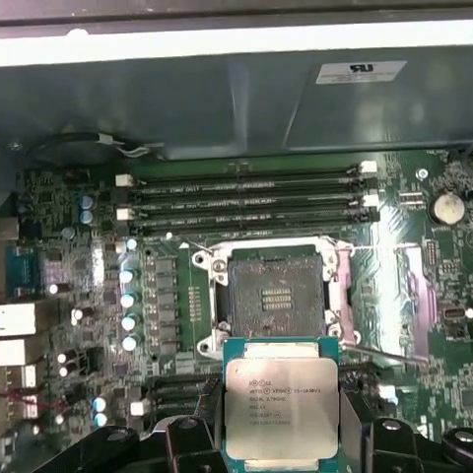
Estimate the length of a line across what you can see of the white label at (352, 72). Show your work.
True size ≈ 3.0 cm
Endpoints: (318, 74), (400, 70)
Size in the image = sqrt((400 - 318)^2 + (74 - 70)^2) = 82 px
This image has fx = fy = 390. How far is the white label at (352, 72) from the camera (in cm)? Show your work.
Depth = focal length * true size / size in the image = 390 * 3.0 / 82 = 14.3 cm
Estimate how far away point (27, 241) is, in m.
0.24
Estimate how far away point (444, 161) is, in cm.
25.5
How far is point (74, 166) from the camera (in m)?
0.25
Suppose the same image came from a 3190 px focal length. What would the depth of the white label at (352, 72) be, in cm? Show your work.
Depth = focal length * true size / size in the image = 3190 * 3.0 / 82 = 116.7 cm
